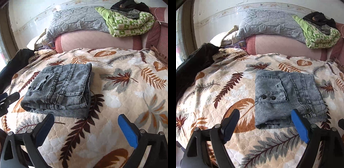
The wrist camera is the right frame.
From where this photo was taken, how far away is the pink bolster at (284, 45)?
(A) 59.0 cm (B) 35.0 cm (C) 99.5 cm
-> (A) 59.0 cm
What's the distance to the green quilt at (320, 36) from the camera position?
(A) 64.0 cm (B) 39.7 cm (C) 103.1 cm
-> (B) 39.7 cm
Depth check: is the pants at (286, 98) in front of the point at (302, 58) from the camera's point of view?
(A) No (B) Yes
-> (B) Yes
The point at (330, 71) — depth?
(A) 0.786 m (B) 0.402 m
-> (B) 0.402 m
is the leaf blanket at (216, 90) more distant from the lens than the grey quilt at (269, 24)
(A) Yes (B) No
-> (B) No
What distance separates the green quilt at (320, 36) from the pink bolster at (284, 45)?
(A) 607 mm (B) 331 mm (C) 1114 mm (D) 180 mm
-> (B) 331 mm
